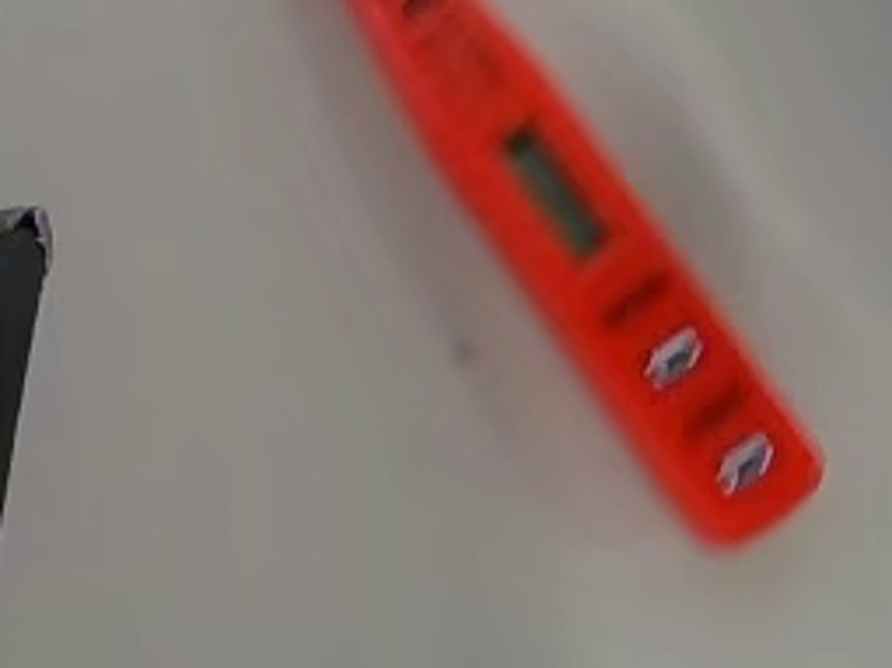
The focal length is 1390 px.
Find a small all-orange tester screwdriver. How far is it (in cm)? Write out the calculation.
Pixel: (669, 372)
Edge pixels: (433, 152), (544, 72)
Apparent size = √((544 − 433)² + (152 − 72)²) = 137 px
Physical size ≈ 1.6 cm
Distance = focal length × physical size / apparent size = 1390 × 1.6 / 137 = 16.2 cm
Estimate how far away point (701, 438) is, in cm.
15.7
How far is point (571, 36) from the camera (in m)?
0.178
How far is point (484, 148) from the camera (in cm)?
16.4
